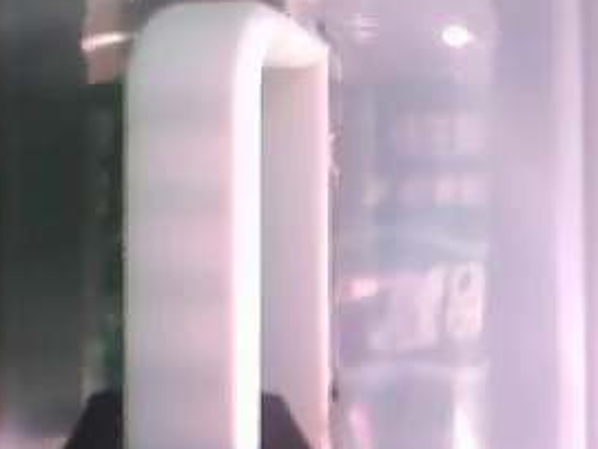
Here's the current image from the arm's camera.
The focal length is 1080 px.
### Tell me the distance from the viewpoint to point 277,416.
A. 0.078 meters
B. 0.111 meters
B

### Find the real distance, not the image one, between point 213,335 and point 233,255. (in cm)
0.7 centimeters.

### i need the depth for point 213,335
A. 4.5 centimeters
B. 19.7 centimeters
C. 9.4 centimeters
C

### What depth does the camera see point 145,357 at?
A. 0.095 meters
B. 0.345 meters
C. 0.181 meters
A

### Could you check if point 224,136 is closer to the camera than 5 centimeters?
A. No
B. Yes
A

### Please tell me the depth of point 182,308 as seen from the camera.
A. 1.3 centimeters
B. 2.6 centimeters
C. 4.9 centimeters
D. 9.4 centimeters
D

